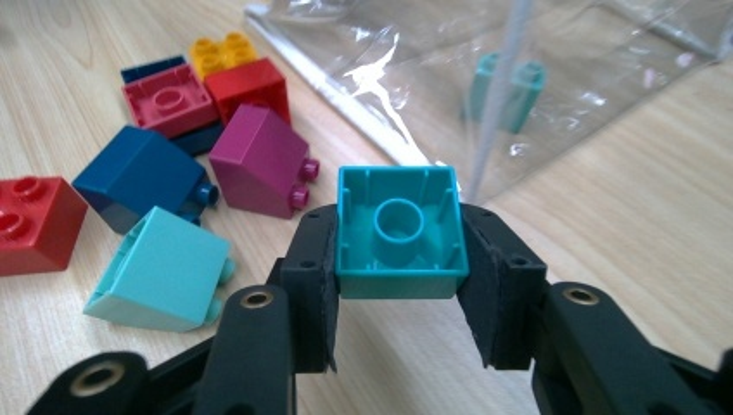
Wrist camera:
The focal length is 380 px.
**Question:** What's the range from the camera to the bag at <554, 59>?
**Answer:** 0.242 m

**Question:** How long would a straight line from the bag at <554, 59> to the light teal block at <163, 274> be?
**Answer:** 0.252 m

**Question:** What's the camera's distance to the spot at <457, 33>?
**Answer:** 0.253 m

**Question:** From the magenta block at <260, 161>, how far is the yellow block at <220, 51>?
**Answer:** 0.090 m

